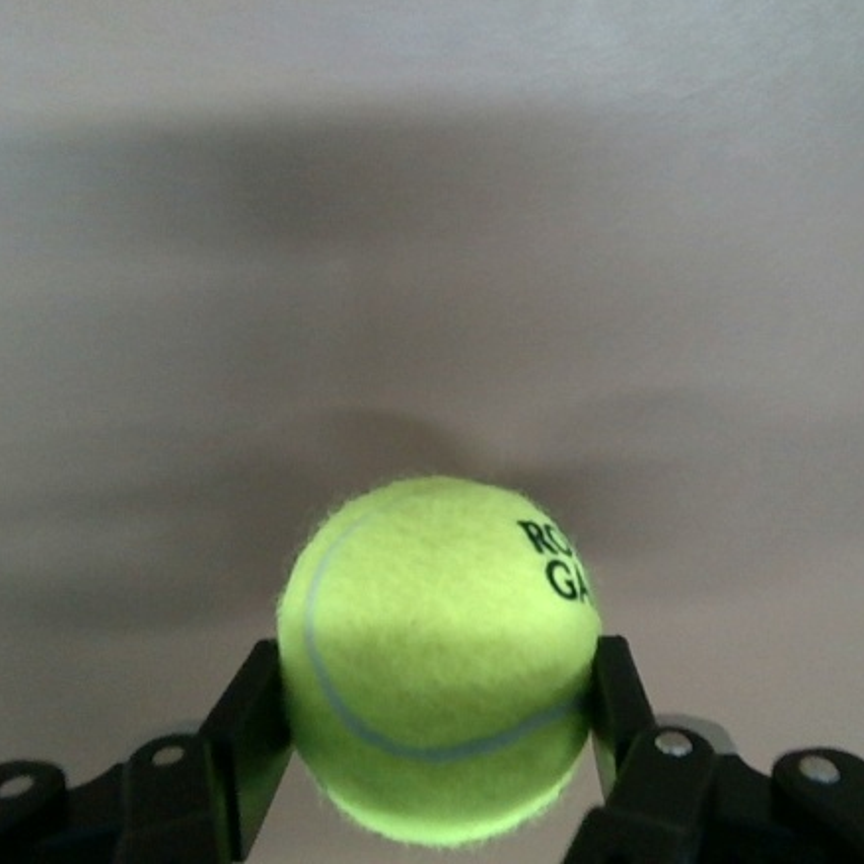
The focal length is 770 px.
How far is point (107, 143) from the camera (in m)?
0.190
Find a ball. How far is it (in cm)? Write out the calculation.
Pixel: (440, 622)
Edges: (283, 661), (590, 661)
Apparent size = 590 - 283 = 307 px
Physical size: about 5.8 cm
Depth = focal length * physical size / apparent size = 770 * 5.8 / 307 = 14.5 cm
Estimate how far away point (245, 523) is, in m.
0.230
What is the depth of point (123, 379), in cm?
21.3
